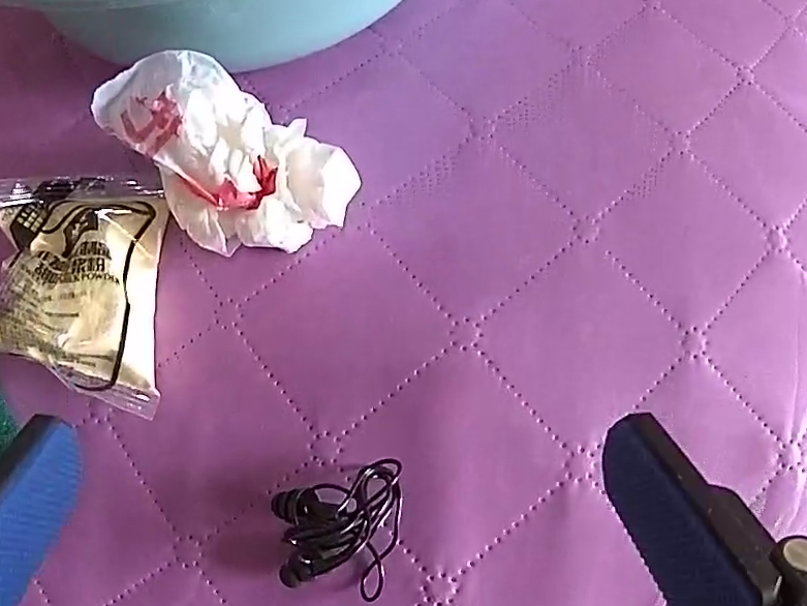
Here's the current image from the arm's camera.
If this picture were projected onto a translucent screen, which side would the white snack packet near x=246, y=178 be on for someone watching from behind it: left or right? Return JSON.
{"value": "right"}
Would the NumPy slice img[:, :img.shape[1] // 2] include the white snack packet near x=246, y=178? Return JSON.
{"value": "yes"}
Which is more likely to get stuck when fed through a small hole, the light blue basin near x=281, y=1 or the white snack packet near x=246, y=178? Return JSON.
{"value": "the light blue basin"}
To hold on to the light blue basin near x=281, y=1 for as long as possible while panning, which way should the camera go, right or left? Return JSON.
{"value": "left"}
